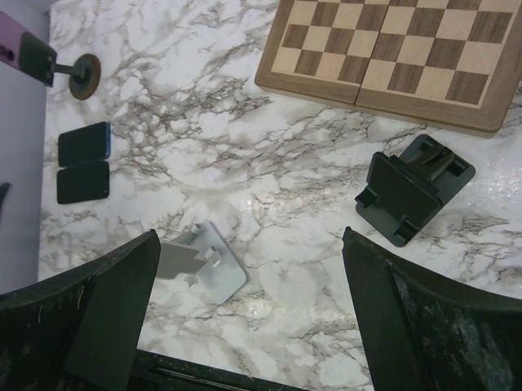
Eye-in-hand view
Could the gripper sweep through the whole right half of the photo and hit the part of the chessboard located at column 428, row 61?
yes
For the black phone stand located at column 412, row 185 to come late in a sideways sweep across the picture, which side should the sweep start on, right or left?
left
